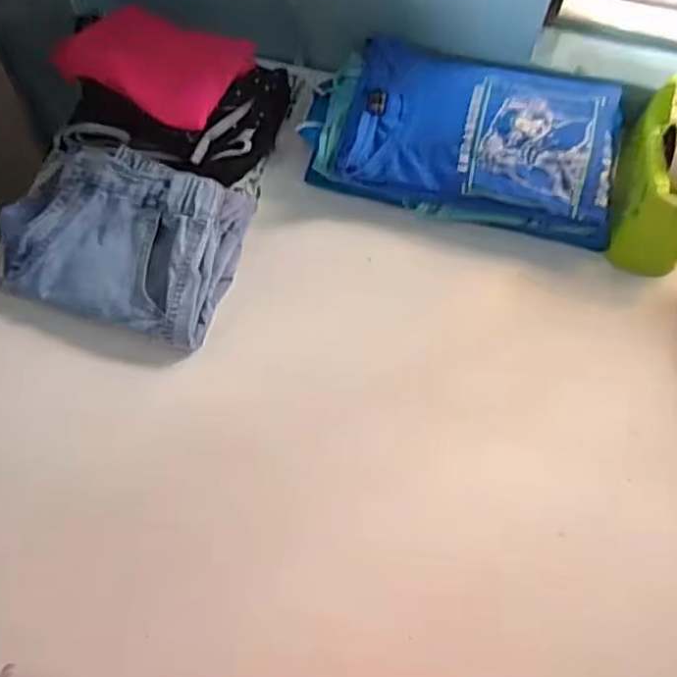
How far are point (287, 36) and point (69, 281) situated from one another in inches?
16.53

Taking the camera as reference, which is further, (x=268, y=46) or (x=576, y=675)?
(x=268, y=46)

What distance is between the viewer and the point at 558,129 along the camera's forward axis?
0.737m

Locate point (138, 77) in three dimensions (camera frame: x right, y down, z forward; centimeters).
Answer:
(-22.6, -29.6, 74.0)

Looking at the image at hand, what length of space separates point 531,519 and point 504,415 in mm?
128

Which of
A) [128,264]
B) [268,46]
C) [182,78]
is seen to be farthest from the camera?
[268,46]

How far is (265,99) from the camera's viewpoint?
0.775m

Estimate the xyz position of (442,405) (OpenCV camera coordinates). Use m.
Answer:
(0.133, 0.087, 0.851)

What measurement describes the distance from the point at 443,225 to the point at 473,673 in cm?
52.9

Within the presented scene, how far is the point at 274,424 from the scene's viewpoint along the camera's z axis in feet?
2.790

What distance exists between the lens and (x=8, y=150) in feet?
5.048

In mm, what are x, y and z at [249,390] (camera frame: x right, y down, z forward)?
(-115, 66, 841)

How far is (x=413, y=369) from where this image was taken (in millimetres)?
862

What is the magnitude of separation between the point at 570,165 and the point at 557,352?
21.4cm

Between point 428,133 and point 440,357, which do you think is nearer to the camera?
point 428,133

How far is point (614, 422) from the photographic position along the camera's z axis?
0.740 meters

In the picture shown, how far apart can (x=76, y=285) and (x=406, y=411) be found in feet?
1.422

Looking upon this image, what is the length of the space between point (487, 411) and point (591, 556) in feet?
0.677

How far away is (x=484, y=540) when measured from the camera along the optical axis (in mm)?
788

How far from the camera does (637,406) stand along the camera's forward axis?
0.727 meters

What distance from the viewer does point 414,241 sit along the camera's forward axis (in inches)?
32.95

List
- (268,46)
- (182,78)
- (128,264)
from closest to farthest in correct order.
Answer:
(128,264) < (182,78) < (268,46)

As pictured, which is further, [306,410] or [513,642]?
[306,410]
